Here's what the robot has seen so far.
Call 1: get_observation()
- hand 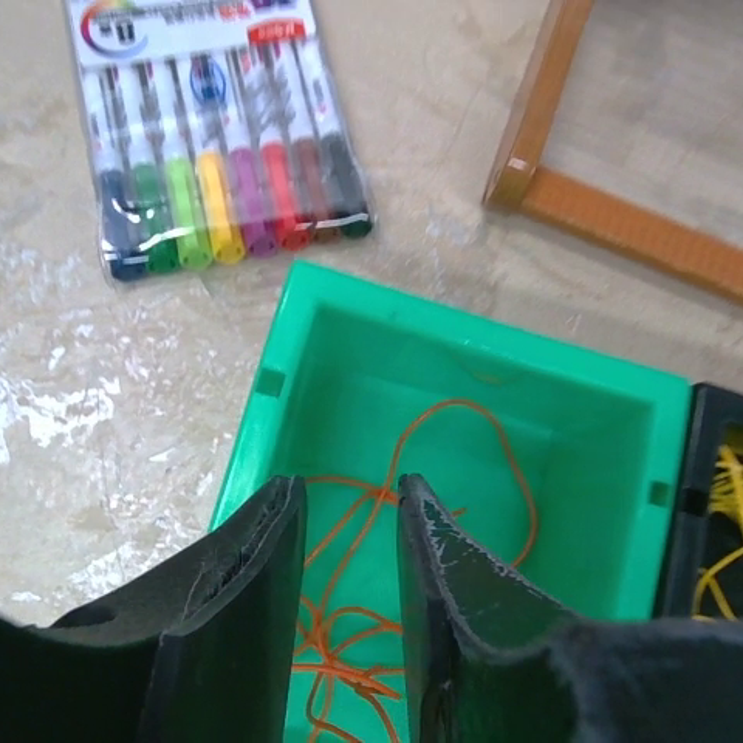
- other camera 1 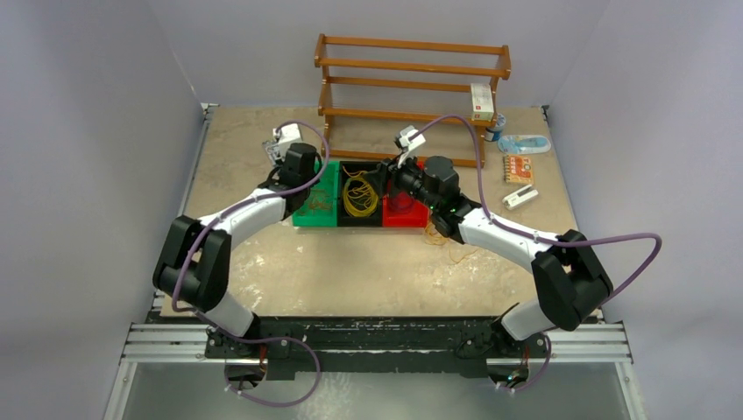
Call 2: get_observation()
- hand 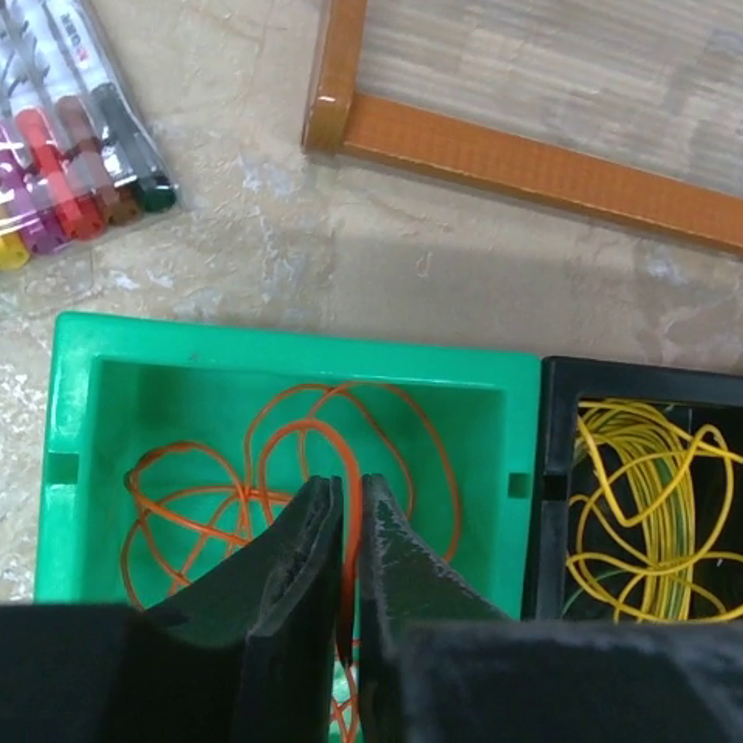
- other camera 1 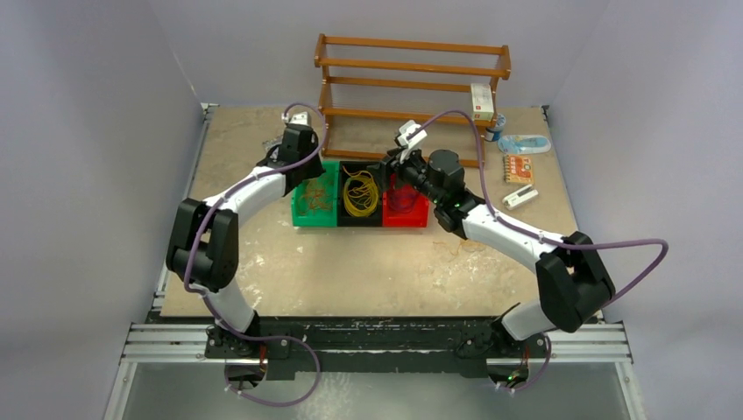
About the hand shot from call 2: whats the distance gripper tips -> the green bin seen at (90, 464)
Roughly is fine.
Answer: Around 0.06 m to the green bin seen at (90, 464).
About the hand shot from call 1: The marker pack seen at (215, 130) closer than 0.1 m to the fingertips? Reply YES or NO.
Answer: NO
